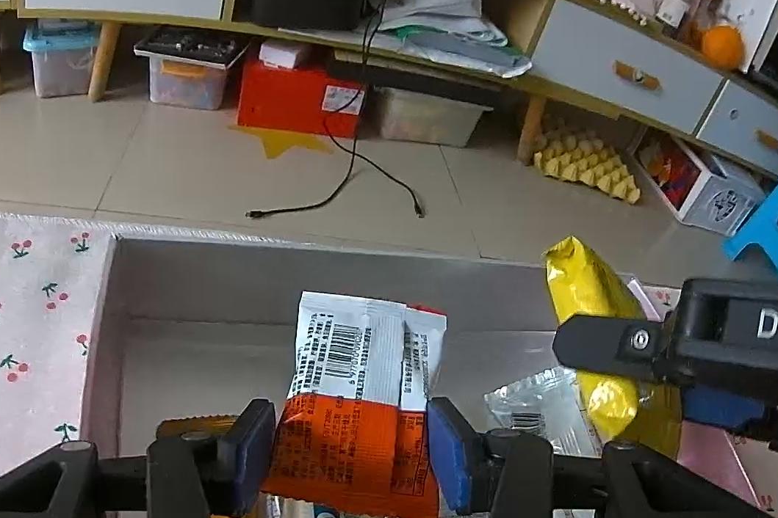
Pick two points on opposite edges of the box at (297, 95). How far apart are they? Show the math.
Real size ≈ 22.0 cm
Endpoints: (240, 88), (362, 103)
Size in pixels = √((362 − 240)² + (103 − 88)²) = 123 px
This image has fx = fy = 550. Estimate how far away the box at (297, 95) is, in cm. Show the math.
Depth = focal length × real size / size in pixels = 550 × 22.0 / 123 = 98.4 cm
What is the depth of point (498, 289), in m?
0.246
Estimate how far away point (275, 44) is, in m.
0.887
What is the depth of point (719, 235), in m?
1.180
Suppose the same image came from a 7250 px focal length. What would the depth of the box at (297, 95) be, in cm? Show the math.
Depth = focal length × real size / size in pixels = 7250 × 22.0 / 123 = 1296.7 cm
